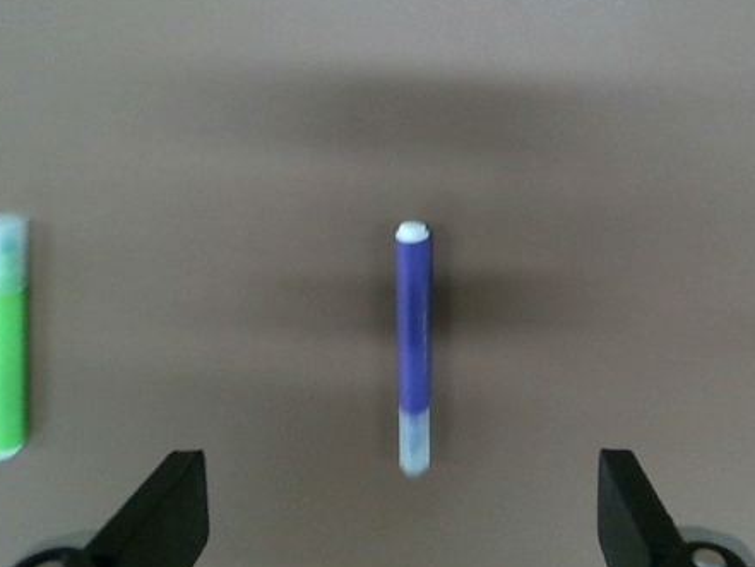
Prompt: Is it untrue that the lime green pen at [5, 338] is not left of the purple pen at [416, 346]?
Response: Yes.

Prompt: Would pushing the lime green pen at [5, 338] toward the purple pen at [416, 346] send it rightward in this image?
Response: Yes.

